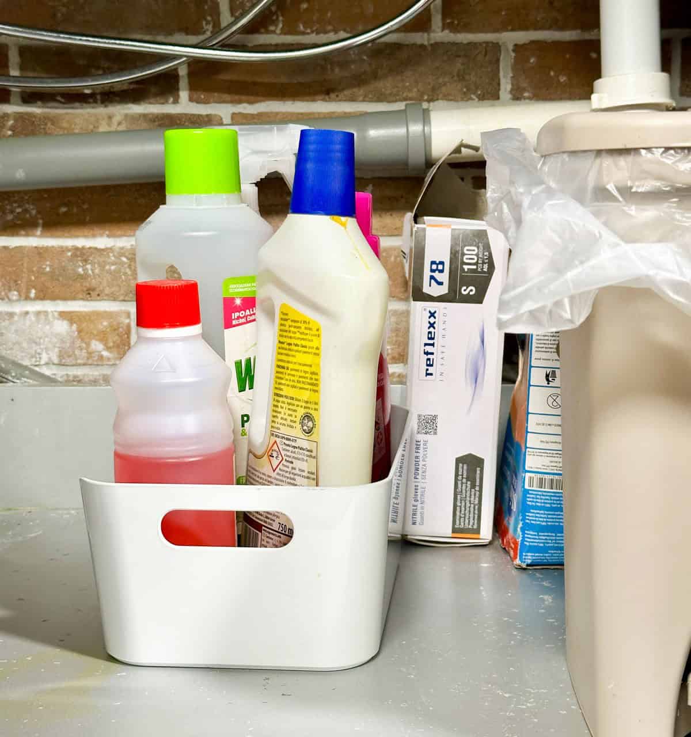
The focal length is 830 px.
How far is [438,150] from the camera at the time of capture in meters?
0.83

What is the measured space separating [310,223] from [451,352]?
0.23m

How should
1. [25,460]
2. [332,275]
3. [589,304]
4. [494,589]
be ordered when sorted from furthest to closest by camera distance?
[25,460] → [494,589] → [332,275] → [589,304]

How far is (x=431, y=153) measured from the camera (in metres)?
0.83

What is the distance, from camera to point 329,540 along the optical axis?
0.52 meters

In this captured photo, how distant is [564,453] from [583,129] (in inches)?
8.0

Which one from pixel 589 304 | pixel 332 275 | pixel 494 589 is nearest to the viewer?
pixel 589 304

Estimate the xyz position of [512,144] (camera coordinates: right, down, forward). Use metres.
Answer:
(0.11, -0.14, 0.54)

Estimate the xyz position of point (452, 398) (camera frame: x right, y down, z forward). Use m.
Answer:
(0.09, 0.03, 0.72)

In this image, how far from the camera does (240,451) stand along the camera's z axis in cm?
61

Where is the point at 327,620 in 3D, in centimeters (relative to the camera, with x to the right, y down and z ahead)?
(-1, 16, 53)

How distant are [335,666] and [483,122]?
1.77ft

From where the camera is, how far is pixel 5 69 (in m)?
0.88

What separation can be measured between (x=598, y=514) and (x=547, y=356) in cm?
24

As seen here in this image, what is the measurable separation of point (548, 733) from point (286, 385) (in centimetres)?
26

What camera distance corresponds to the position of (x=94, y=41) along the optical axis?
2.72 feet

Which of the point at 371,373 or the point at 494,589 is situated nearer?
the point at 371,373

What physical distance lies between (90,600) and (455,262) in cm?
40

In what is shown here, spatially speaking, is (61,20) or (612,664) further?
(61,20)

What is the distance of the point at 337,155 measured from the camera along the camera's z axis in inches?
20.7

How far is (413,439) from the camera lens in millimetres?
729

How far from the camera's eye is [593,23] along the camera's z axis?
0.86 meters

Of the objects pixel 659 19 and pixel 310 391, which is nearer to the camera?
pixel 310 391
